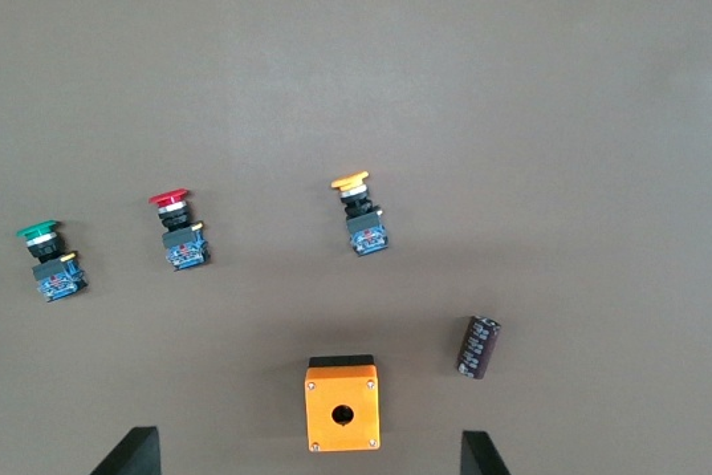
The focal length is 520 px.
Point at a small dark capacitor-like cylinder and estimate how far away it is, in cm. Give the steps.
Position in the image: (483, 331)
Opposite edges: (467, 376), (487, 317)
Span in the image = sqrt((487 - 467)^2 + (376 - 317)^2) = 62 px
Actual span ≈ 6.7 cm
Depth = focal length * actual span / span in the image = 520 * 6.7 / 62 = 56.2 cm
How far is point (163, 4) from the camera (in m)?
0.499
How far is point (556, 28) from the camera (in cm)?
50.5
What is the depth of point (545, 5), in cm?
50.1
